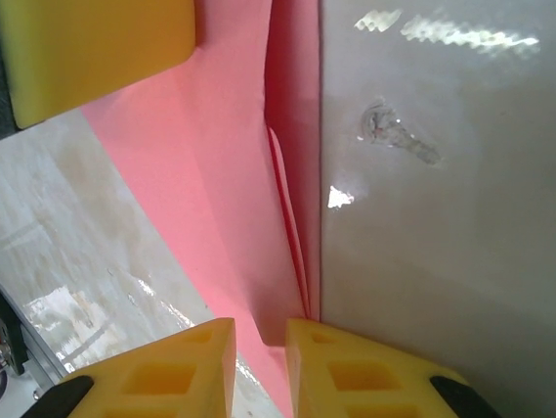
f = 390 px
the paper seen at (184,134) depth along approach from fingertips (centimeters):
2.5
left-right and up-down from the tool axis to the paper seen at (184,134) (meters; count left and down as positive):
(+0.020, -0.043)
